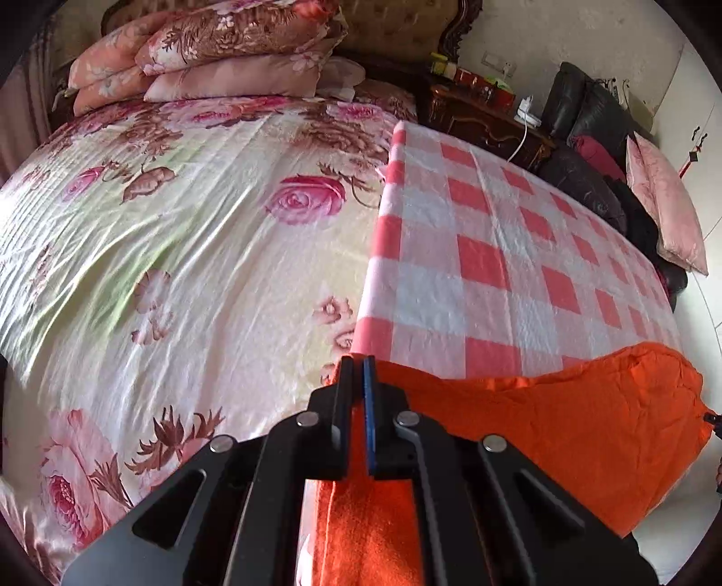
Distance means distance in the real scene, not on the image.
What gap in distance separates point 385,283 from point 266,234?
0.243 metres

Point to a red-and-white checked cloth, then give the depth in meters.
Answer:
[488,252], 0.261 meters

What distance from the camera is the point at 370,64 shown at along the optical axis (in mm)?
952

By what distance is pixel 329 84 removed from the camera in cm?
77.2

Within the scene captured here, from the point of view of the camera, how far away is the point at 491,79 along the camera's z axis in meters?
0.902

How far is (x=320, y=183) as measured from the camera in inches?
18.55

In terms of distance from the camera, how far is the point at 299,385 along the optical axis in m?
0.289

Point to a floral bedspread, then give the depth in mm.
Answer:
(172, 252), 333 mm

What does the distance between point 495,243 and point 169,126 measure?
84.3cm

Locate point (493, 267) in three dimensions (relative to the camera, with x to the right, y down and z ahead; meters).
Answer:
(0.133, -0.030, 0.252)

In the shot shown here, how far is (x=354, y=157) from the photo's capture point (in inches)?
21.52

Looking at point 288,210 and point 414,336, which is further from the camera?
point 288,210

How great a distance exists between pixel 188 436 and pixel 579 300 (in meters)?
0.473

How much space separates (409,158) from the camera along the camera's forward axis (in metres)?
0.332

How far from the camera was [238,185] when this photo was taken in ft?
1.406

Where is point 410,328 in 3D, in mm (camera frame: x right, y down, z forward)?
(37, 23, 198)

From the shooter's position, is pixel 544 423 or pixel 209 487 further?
pixel 544 423

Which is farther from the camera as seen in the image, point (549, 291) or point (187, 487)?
point (549, 291)

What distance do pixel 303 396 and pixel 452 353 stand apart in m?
0.170
